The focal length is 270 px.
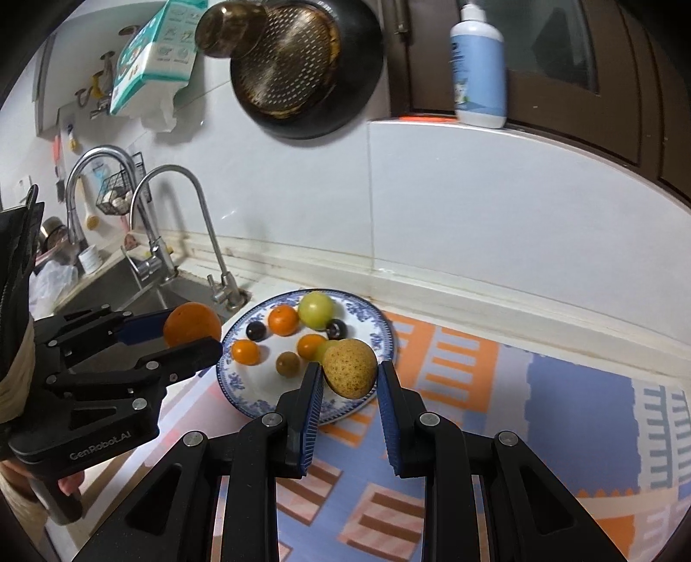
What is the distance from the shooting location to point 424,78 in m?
0.245

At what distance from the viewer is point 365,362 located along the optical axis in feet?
0.373

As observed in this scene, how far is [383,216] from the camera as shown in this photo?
1.063 ft

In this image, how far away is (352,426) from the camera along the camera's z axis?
0.777 ft

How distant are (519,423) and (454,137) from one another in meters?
0.305

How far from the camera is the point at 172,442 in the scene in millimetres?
212

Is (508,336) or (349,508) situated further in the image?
(508,336)

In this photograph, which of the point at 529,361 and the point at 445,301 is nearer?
the point at 529,361

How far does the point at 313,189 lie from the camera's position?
34.6 cm

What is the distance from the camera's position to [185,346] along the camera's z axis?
0.127 meters

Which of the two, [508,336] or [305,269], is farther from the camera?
[305,269]

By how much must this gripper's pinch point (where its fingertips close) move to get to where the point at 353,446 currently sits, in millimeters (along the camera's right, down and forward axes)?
(2, 101, 90)

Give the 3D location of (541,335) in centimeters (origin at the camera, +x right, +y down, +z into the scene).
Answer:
(25.6, 5.0, 28.6)

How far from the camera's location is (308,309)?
1.064 ft

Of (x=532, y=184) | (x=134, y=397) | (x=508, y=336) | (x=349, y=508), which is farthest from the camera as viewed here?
(x=508, y=336)

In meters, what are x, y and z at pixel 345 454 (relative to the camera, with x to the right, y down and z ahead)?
(-0.004, 0.143, 0.213)

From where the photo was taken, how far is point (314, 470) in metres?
0.201

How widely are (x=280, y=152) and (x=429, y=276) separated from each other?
0.272m

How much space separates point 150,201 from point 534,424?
946mm

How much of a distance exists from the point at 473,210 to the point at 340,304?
21.6 cm

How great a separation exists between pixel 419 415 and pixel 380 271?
30.8 centimetres

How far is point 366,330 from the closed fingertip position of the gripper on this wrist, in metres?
0.202

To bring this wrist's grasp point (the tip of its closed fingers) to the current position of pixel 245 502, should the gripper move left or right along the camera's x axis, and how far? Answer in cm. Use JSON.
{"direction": "left", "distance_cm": 2.4}

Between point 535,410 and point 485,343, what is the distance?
0.110 metres

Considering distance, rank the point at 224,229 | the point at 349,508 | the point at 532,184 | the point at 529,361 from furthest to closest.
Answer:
1. the point at 224,229
2. the point at 529,361
3. the point at 532,184
4. the point at 349,508

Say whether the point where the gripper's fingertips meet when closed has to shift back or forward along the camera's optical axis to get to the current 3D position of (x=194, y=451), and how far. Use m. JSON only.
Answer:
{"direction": "back", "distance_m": 0.075}

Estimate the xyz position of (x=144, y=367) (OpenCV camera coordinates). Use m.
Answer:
(-0.103, 0.035, 0.101)
